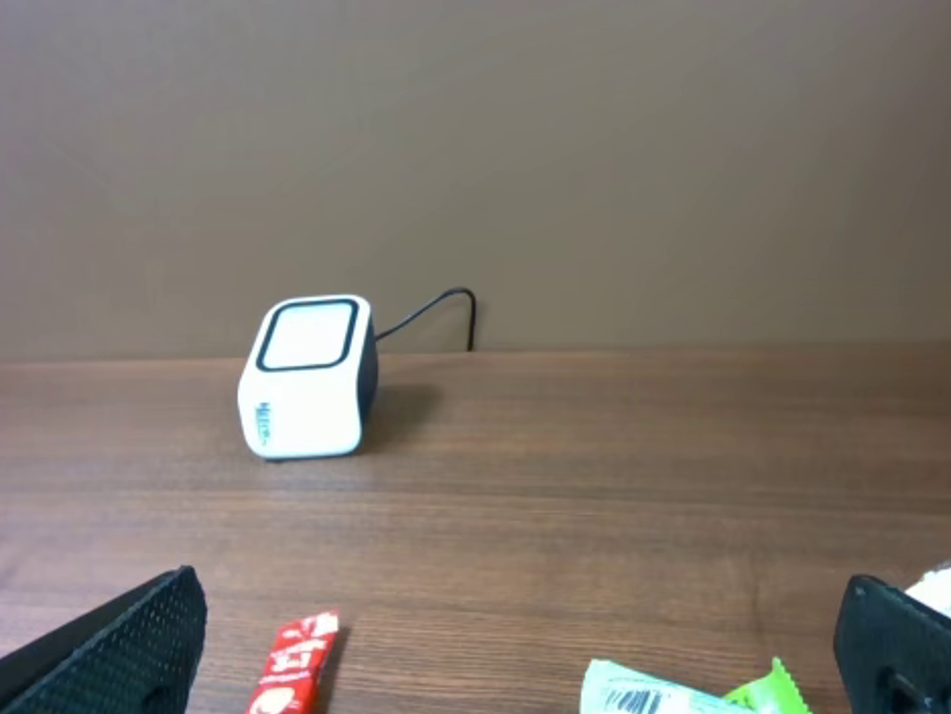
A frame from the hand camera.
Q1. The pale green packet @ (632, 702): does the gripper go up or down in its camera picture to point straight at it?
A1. down

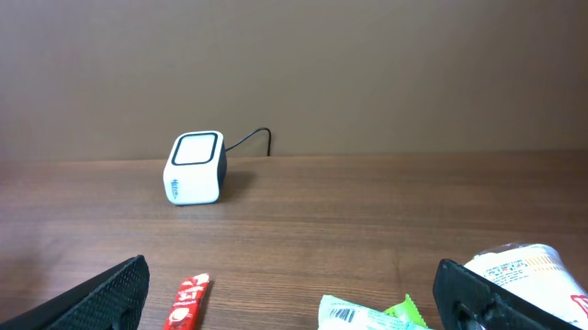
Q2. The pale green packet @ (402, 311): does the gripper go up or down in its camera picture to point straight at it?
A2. down

